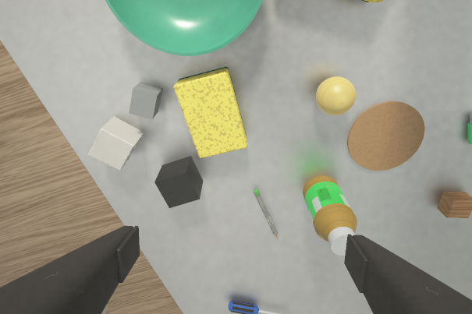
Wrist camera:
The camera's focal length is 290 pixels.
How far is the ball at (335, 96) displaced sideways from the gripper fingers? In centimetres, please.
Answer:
For the ball at (335, 96): 9.5 cm right.
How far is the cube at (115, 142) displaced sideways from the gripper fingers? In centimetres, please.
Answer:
For the cube at (115, 142): 14.6 cm left.
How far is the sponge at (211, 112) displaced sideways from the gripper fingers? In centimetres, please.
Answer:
For the sponge at (211, 112): 3.7 cm left.
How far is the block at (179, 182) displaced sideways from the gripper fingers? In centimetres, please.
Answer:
For the block at (179, 182): 7.9 cm left.
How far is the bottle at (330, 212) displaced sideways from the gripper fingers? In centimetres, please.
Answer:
For the bottle at (330, 212): 9.7 cm right.
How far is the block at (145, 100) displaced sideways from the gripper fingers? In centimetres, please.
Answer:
For the block at (145, 100): 10.9 cm left.
